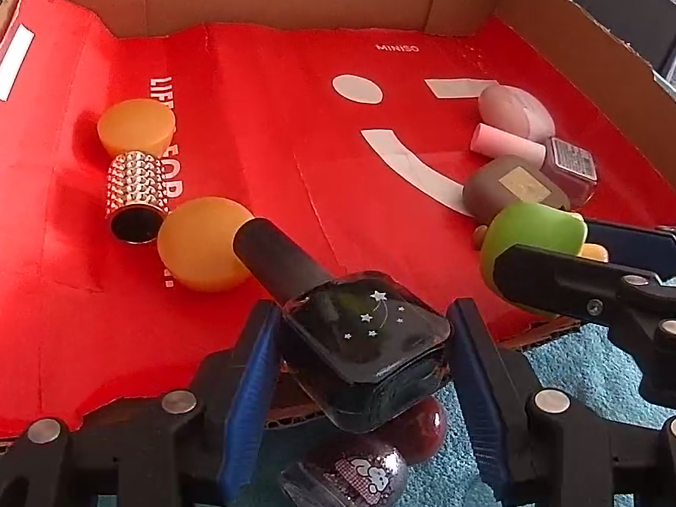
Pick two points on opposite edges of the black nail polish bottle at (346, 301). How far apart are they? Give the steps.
Physical size ~ 3.2 cm
Edges: (285, 357), (379, 272)
Size in the image = sqrt((379 - 285)**2 + (357 - 272)**2) = 127 px
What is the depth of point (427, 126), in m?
0.273
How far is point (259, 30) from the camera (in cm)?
30.1
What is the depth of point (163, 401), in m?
0.075
